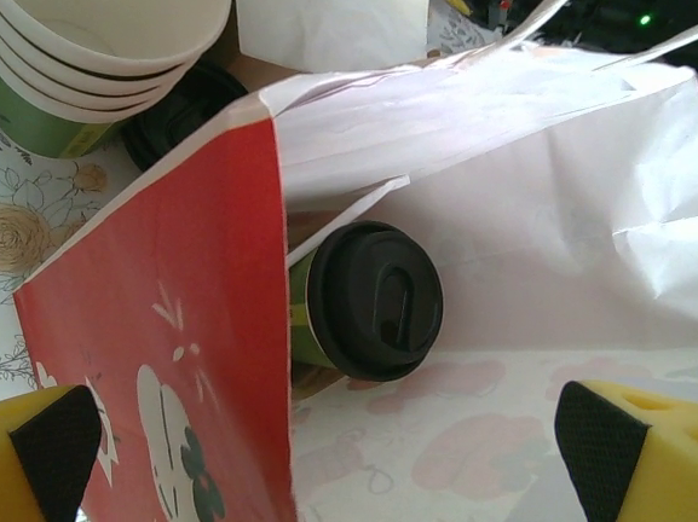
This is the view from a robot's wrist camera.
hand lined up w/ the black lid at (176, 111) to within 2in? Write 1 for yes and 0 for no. 0
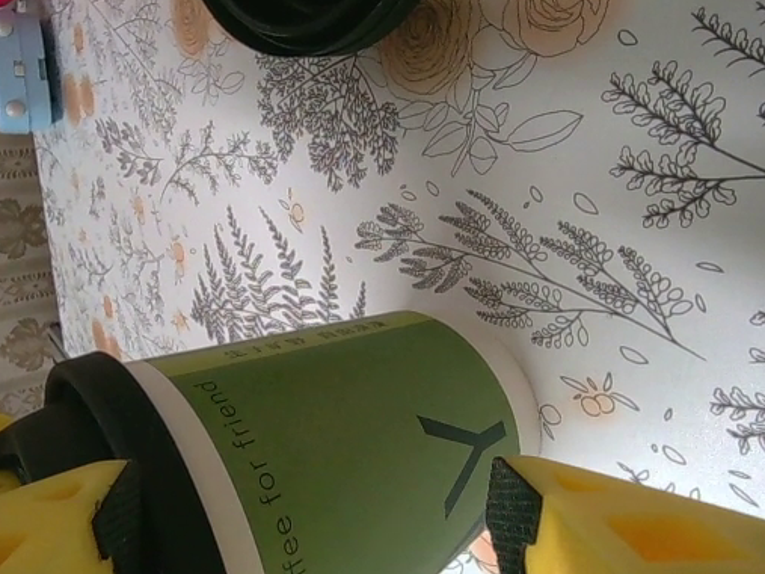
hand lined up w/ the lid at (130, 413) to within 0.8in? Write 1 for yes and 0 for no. 0
